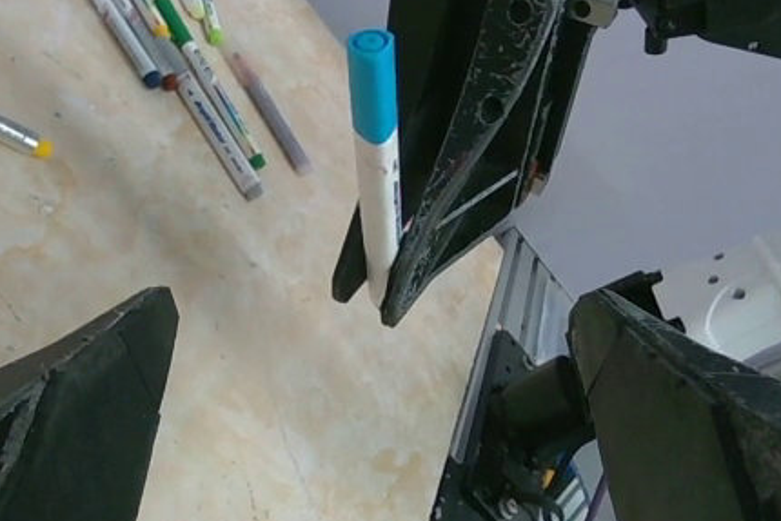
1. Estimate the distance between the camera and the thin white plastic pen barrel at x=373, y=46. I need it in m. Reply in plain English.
0.178 m or so.
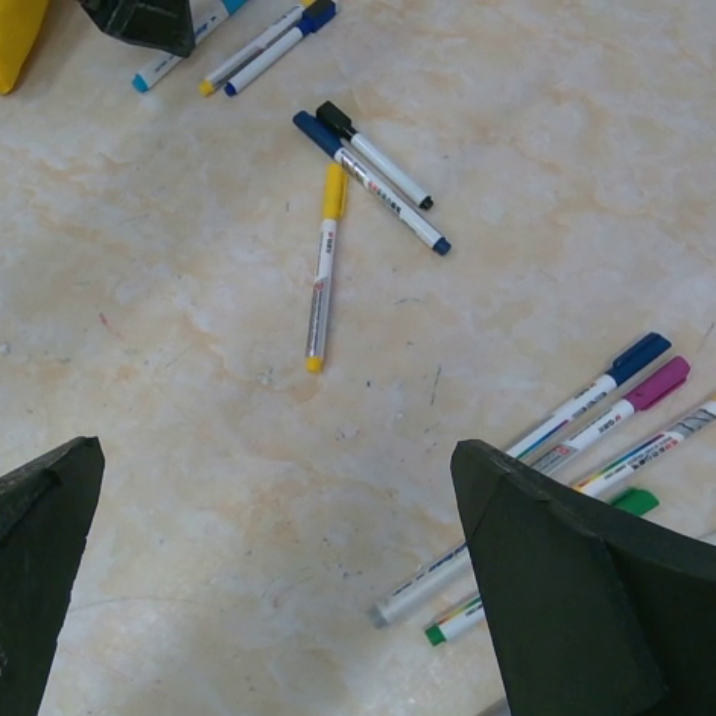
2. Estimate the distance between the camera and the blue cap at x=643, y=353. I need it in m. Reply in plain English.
0.335 m or so.
